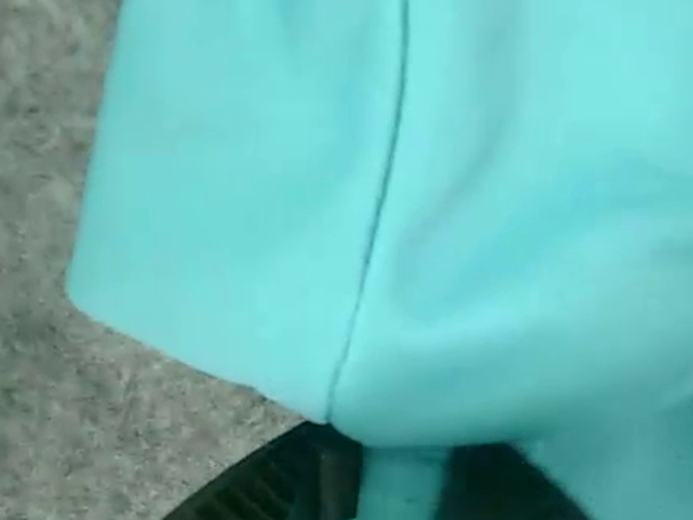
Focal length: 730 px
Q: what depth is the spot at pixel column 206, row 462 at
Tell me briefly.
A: Around 14.5 centimeters.
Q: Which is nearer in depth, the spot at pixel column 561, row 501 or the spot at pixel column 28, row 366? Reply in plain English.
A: The spot at pixel column 561, row 501, by the look of it.
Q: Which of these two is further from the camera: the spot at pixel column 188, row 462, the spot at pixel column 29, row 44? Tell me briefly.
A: Farther: the spot at pixel column 188, row 462
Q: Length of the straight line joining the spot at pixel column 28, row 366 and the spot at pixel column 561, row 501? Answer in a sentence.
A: They're about 10.0 centimeters apart.
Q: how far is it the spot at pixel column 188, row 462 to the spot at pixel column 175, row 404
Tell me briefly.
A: Around 1.3 centimeters.
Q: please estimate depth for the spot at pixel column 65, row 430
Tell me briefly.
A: 14.5 centimeters from the camera.
